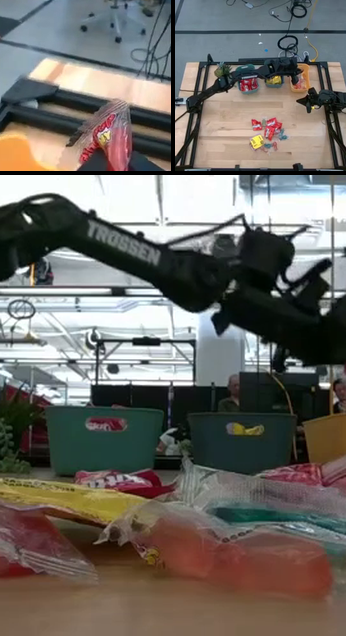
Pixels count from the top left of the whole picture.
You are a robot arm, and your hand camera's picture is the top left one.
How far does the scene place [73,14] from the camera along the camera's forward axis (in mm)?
2916

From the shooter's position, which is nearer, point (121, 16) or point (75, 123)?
point (75, 123)

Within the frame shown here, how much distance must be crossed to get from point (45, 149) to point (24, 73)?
1679 mm

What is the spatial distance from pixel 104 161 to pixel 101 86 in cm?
34.2

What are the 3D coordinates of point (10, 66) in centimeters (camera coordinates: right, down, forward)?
(-54.0, -13.4, 200.3)

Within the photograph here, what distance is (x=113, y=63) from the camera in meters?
2.139

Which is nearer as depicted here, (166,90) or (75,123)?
(75,123)

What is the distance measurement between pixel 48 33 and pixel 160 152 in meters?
2.303

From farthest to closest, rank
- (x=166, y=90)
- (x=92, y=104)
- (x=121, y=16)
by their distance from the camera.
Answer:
1. (x=121, y=16)
2. (x=166, y=90)
3. (x=92, y=104)

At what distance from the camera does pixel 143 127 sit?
0.347 m

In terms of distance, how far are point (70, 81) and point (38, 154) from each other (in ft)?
0.521

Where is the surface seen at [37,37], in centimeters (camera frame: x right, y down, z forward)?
(-41.0, -41.4, 242.8)

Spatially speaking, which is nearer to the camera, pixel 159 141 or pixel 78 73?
pixel 159 141

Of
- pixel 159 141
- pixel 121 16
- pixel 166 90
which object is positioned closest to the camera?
pixel 159 141

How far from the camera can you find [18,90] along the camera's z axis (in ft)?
1.248

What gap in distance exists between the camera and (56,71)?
1.524 feet

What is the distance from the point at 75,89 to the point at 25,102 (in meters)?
0.087

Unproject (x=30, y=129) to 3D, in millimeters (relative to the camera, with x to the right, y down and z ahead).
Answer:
(-70, 57, 346)

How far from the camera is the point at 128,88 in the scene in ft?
1.402

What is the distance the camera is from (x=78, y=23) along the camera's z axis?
2721mm

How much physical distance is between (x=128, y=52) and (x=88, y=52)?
13.62 inches

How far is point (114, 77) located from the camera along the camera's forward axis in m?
0.456

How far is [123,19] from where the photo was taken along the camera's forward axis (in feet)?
9.374
